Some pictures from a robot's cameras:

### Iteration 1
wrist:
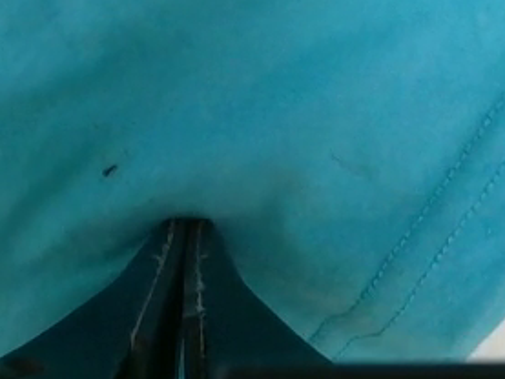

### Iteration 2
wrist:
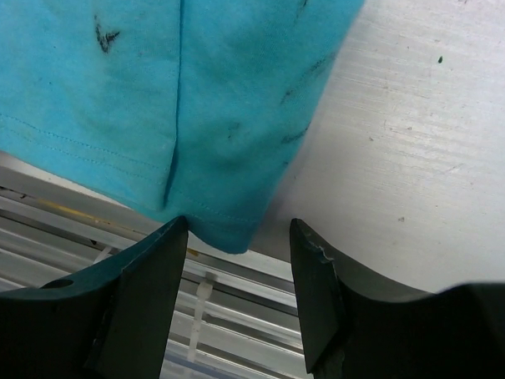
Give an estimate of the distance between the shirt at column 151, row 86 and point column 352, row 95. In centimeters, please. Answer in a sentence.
As the crow flies, the shirt at column 151, row 86 to point column 352, row 95 is 7.7 cm.
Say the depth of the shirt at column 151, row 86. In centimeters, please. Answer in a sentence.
The shirt at column 151, row 86 is at a depth of 12.9 cm.
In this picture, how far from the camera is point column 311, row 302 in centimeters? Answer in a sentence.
Seen from the camera, point column 311, row 302 lies at a depth of 10.6 cm.
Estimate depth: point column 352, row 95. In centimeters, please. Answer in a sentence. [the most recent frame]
Looking through the camera, point column 352, row 95 is about 11.9 cm away.
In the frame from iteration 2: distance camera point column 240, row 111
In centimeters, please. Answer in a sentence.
The camera sees point column 240, row 111 at a depth of 13.0 cm.
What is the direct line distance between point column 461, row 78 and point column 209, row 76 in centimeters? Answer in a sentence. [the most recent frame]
Taking depth into account, point column 461, row 78 and point column 209, row 76 are 8.8 cm apart.
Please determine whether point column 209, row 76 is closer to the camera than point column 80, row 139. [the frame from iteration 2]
yes
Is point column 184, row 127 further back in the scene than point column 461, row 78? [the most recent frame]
yes
